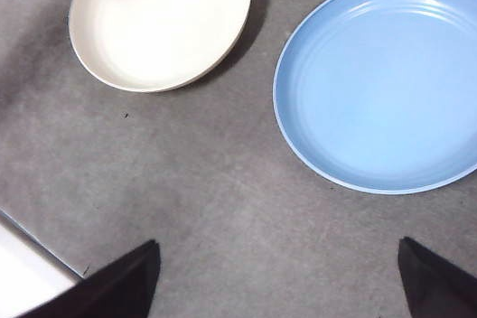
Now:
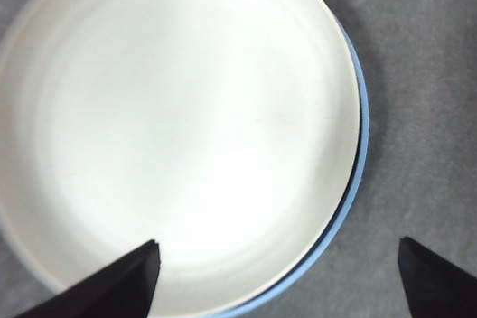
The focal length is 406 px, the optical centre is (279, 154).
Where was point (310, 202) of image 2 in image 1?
[459, 155]
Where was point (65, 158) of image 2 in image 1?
[292, 84]
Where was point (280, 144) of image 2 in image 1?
[446, 115]
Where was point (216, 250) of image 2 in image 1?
[379, 168]
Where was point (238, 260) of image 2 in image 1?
[394, 178]
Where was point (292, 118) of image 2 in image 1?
[460, 101]
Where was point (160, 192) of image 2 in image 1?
[349, 123]
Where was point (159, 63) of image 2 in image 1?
[374, 43]
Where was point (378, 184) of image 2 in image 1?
out of view
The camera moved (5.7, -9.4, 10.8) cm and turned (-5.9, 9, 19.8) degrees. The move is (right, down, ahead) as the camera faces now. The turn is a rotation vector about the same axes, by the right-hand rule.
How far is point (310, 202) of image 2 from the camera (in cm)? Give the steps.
In image 1: (459, 155)
Lens distortion: small
With the camera's turn undone = (459, 155) rotated by (5.9, -9, -19.8) degrees = (373, 67)
Disparity in y = 67 - 202 = -135 px
Pixels from centre = 67 - 154 = -87 px
Depth = (focal length * move down - pixels from centre * move ahead) / disparity = (406 * (-9.4) - (-87) * 10.8) / (-135) = (-3816.4 - (-939.6)) / (-135) = -2876.8 / (-135) = 21.3 cm
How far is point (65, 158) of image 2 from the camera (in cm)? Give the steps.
In image 1: (292, 84)
Lens distortion: small
With the camera's turn undone = (292, 84) rotated by (5.9, -9, -19.8) degrees = (196, 51)
Disparity in x = 196 - 65 = 131 px
Pixels from centre = 196 - 279 = -83 px
Depth = (focal length * move right - pixels from centre * move ahead) / disparity = (406 * 5.7 - (-83) * 10.8) / 131 = (2314.2 - (-896.4)) / 131 = 3210.6 / 131 = 24.5 cm
